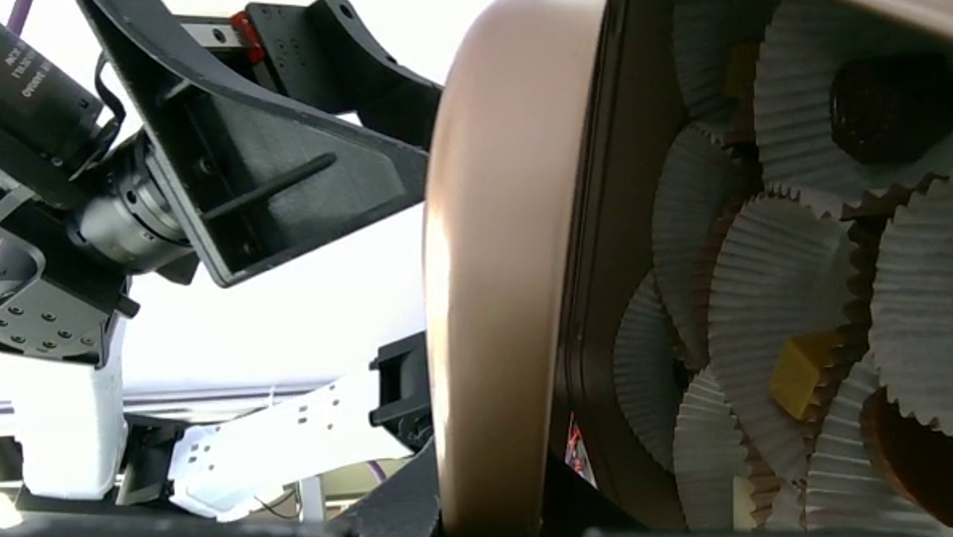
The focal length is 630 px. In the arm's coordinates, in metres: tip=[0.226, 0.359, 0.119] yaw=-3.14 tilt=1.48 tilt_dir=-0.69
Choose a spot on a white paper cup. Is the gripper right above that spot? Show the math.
White paper cup: at (816, 34)
Where the gripper would land: (819, 413)
Gap right in the picture ≈ -0.015 m
Gap up in the picture ≈ 0.095 m
Picture right, in the arm's axes = (cos(yaw), sin(yaw)) = (cos(-3.14), sin(-3.14)) = (-1.000, -0.002)
Picture up, in the arm's axes = (-sin(yaw), cos(yaw)) = (0.002, -1.000)
Move = gap right · picture right + gap up · picture up = -0.015 · (-1.000, -0.002) + 0.095 · (0.002, -1.000) = (0.015, -0.095) m
New position = tip + move = (0.226, 0.359) + (0.015, -0.095) = (0.241, 0.264) m
Length of the move = √(0.015² + (-0.095)²) = 0.096 m
Lined up (within 0.02 m)? 0.096 ≥ 0.02, so no
